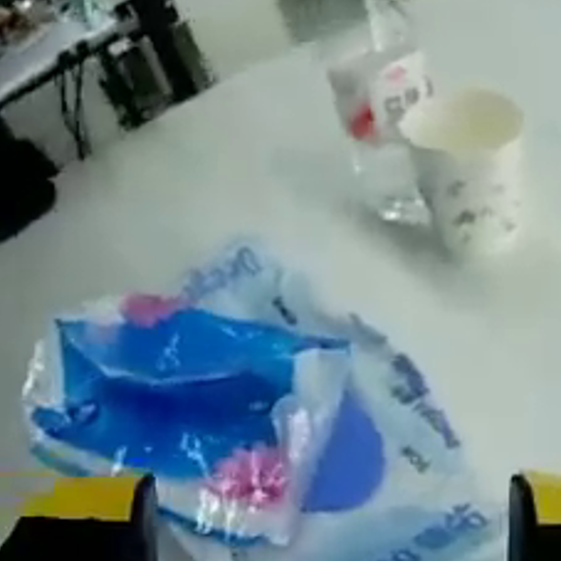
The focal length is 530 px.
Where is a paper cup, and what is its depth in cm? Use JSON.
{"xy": [465, 137], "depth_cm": 27.4}
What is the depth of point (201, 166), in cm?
49.8
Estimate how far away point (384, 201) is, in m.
0.345
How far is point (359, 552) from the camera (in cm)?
17.0
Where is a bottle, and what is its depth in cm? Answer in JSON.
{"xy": [371, 55], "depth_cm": 27.7}
